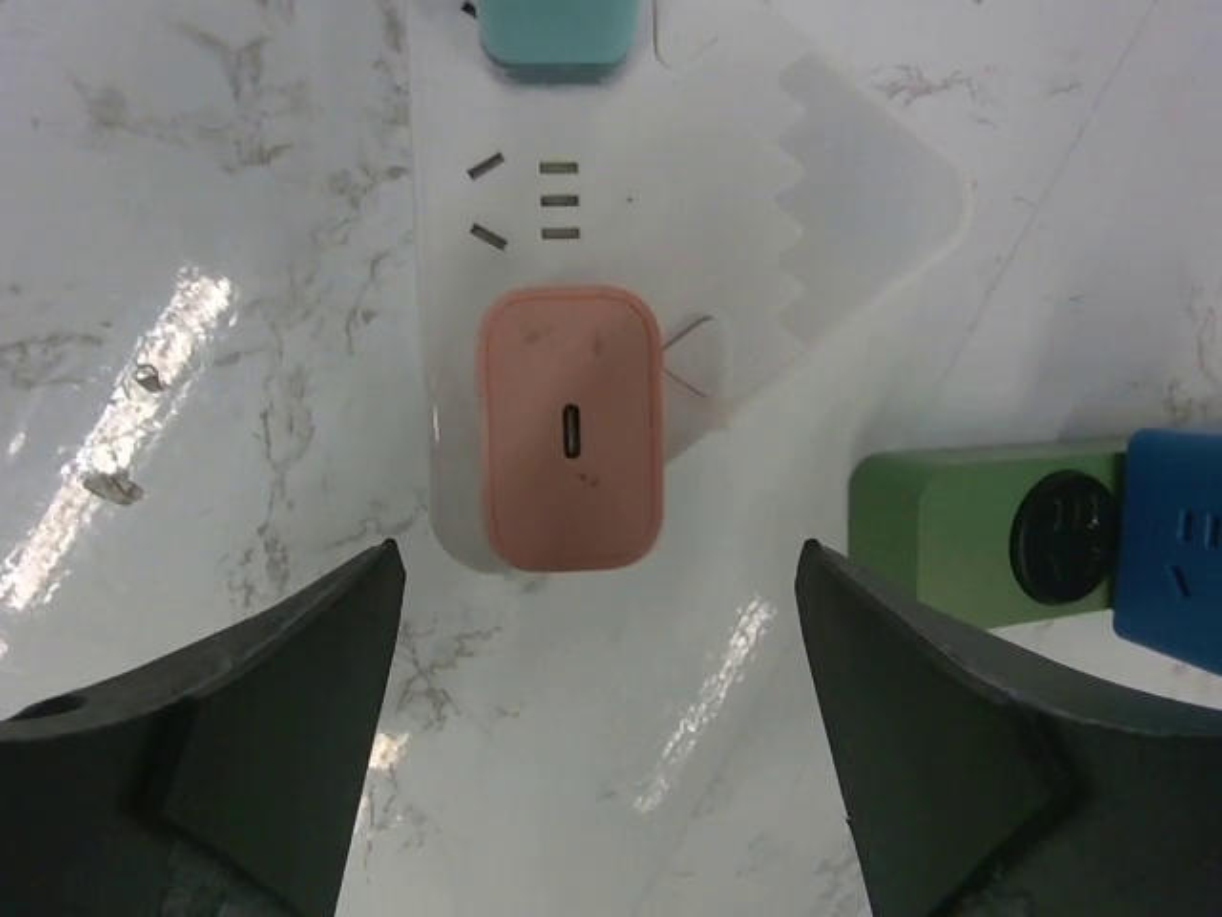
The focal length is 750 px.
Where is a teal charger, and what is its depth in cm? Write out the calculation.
Pixel: (541, 39)
Edge pixels: (482, 41), (632, 41)
Span in pixels = 632 - 482 = 150 px
Physical span ~ 3.5 cm
Depth = focal length * physical span / span in pixels = 750 * 3.5 / 150 = 17.5 cm
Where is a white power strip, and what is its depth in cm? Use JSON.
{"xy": [669, 182], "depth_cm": 18.9}
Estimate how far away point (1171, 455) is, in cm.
18.9
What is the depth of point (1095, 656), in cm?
24.8
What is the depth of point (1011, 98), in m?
0.217
